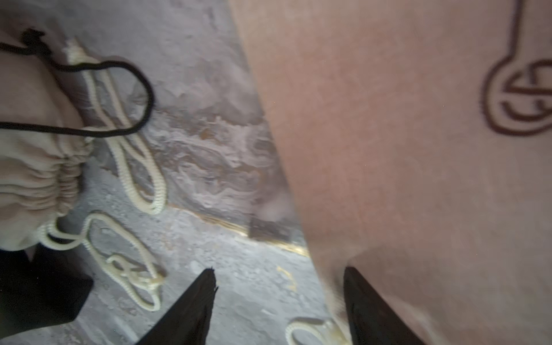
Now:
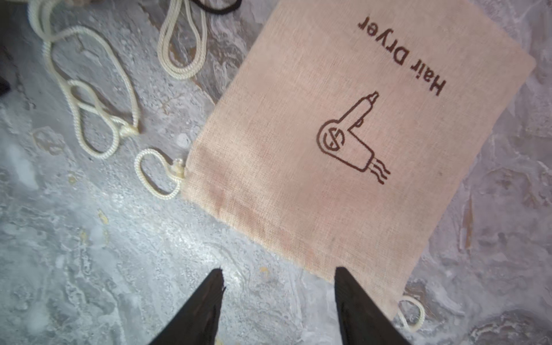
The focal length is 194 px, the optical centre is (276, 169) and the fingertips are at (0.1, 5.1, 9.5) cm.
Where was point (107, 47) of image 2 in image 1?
[107, 219]
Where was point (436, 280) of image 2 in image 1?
out of view
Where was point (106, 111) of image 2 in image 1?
[136, 271]
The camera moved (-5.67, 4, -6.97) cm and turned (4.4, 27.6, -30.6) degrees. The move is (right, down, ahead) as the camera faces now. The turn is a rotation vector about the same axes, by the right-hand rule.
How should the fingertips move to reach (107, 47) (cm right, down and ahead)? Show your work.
Same point in image 1: (107, 219)
Lens distortion: small
With the camera's turn undone = (107, 219) rotated by (-4.4, -27.6, 30.6) degrees = (-235, 57)
Parallax in x = -235 - 107 = -342 px
Pixels from centre = -235 - 276 = -511 px
Depth = (focal length * move right - pixels from centre * move ahead) / parallax = (194 * (-5.67) - (-511) * (-6.97)) / (-342) = (-1099.98 - 3561.67) / (-342) = -4661.65 / (-342) = 13.6 cm
Right of the camera: about -11.9 cm
Down from the camera: about -8.0 cm
From the fingertips = (right, down, depth) - fingertips = (-11.9, -8.0, 13.6) - (0.1, 5.1, 9.5) = (-12.0, -13.1, 4.1) cm
Is that point where the fingertips would close? no
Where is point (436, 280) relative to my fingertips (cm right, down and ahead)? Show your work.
Same point in image 1: out of view, so can't triangulate
Depth: about 18.3 cm
Right of the camera: about 15.2 cm
Down from the camera: about 9.8 cm
From the fingertips = (right, down, depth) - fingertips = (15.2, 9.8, 18.3) - (0.1, 5.1, 9.5) = (15.1, 4.7, 8.8) cm
Is that point where the fingertips would close? no
